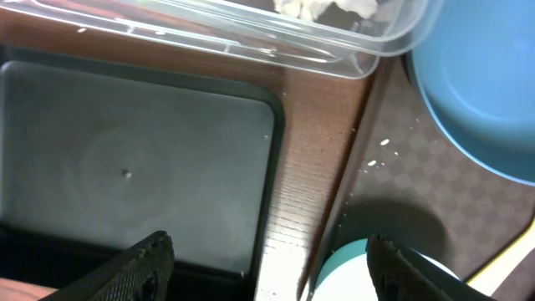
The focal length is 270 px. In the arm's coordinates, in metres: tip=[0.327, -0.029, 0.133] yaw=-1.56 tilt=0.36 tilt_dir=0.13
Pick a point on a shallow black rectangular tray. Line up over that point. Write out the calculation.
Shallow black rectangular tray: at (125, 159)
Spot straight below the gripper: (276, 173)
Gap right in the image ≈ -0.136 m
Gap up in the image ≈ 0.010 m
Image right, in the arm's axes = (cos(yaw), sin(yaw)) = (cos(-1.56), sin(-1.56)) = (0.011, -1.000)
Image up, in the arm's axes = (-sin(yaw), cos(yaw)) = (1.000, 0.011)
Move = gap right × image right + gap up × image up = -0.136 × (0.011, -1.000) + 0.010 × (1.000, 0.011) = (0.009, 0.136) m
New position = tip + move = (0.327, -0.029) + (0.009, 0.136) = (0.336, 0.107) m
Length of the move = √(0.009² + 0.136²) = 0.136 m
Lined up before the move (within 0.02 m)? 0.136 ≥ 0.02, so no
